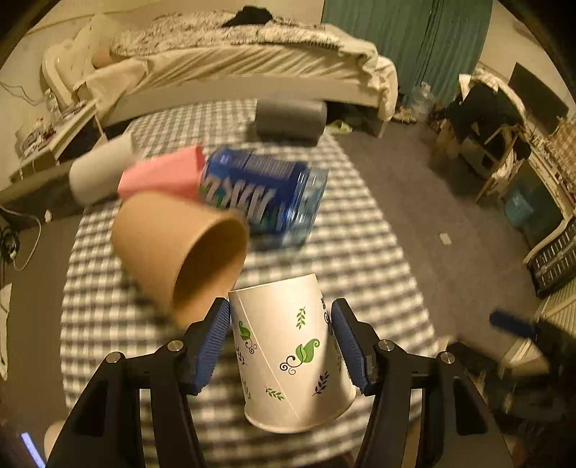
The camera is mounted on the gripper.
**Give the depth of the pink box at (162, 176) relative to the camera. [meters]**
0.183

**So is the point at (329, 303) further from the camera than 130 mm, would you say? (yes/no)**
yes

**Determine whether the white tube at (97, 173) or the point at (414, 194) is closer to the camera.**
white tube at (97, 173)

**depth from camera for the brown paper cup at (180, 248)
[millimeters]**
112

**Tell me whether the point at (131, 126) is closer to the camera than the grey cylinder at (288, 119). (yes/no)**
no

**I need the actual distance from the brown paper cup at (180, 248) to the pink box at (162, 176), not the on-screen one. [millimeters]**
114

